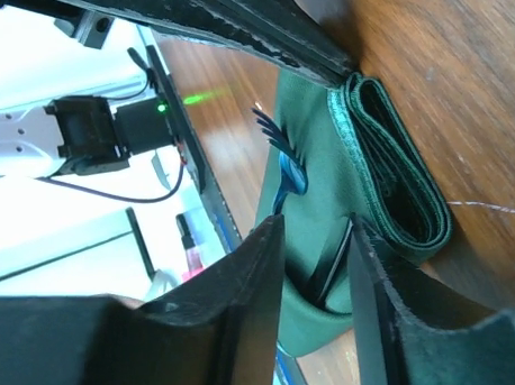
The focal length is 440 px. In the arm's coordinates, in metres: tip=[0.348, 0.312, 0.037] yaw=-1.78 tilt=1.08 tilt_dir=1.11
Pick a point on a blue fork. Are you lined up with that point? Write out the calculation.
Blue fork: at (292, 183)
Where the gripper would land, going straight down: (351, 209)
Error right in the picture ≈ -0.048 m
Error up in the picture ≈ -0.023 m (measured parallel to the ground, though from here the point appears above the landing spot)
Picture right, in the arm's axes = (cos(yaw), sin(yaw)) = (cos(-1.78), sin(-1.78)) = (-0.208, -0.978)
Picture up, in the arm's axes = (-sin(yaw), cos(yaw)) = (0.978, -0.208)
Move = error right * picture right + error up * picture up = -0.048 * (-0.208, -0.978) + (-0.023) * (0.978, -0.208) = (-0.013, 0.052) m
New position = tip + move = (0.348, 0.312) + (-0.013, 0.052) = (0.335, 0.364) m
Distance to move = sqrt((-0.013)^2 + 0.052^2) = 0.054 m
Lined up (within 0.02 m)? 0.054 >= 0.02, so no
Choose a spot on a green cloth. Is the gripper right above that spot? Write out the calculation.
Green cloth: at (366, 168)
Where the gripper would land, going straight down: (351, 209)
Error right in the picture ≈ 0.010 m
Error up in the picture ≈ 0.026 m
Picture right, in the arm's axes = (cos(yaw), sin(yaw)) = (cos(-1.78), sin(-1.78)) = (-0.208, -0.978)
Picture up, in the arm's axes = (-sin(yaw), cos(yaw)) = (0.978, -0.208)
Move = error right * picture right + error up * picture up = 0.010 * (-0.208, -0.978) + 0.026 * (0.978, -0.208) = (0.023, -0.015) m
New position = tip + move = (0.348, 0.312) + (0.023, -0.015) = (0.371, 0.297) m
Distance to move = sqrt(0.023^2 + (-0.015)^2) = 0.027 m
Lined up (within 0.02 m)? 0.027 >= 0.02, so no
